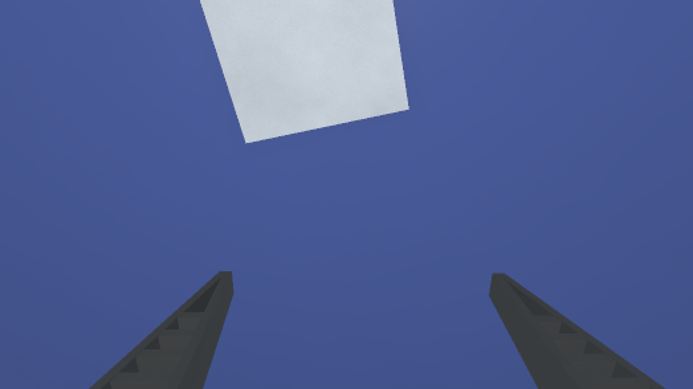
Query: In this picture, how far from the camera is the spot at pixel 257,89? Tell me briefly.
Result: Maybe 21.9 cm.
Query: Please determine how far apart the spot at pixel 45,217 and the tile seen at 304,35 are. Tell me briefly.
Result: ~19.8 cm
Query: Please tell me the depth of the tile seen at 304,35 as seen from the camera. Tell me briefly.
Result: Roughly 20.7 cm.
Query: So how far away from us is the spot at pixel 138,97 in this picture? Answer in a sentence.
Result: It's about 22.2 cm away.
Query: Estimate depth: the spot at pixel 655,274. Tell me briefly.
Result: 27.9 cm, roughly.
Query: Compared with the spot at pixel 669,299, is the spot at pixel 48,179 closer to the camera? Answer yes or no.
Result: yes
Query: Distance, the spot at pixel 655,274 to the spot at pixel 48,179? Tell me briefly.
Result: Best guess: 38.1 cm.
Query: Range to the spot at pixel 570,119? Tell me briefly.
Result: Somewhere near 23.2 cm.
